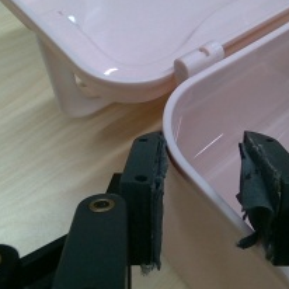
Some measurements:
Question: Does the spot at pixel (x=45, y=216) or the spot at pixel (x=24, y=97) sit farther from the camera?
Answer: spot at pixel (x=24, y=97)

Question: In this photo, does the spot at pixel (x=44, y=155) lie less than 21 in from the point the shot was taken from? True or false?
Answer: True.

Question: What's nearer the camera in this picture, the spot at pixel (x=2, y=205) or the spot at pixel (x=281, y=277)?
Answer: spot at pixel (x=281, y=277)

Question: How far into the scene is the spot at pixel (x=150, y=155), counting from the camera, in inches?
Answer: 3

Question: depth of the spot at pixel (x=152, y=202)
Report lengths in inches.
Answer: 3

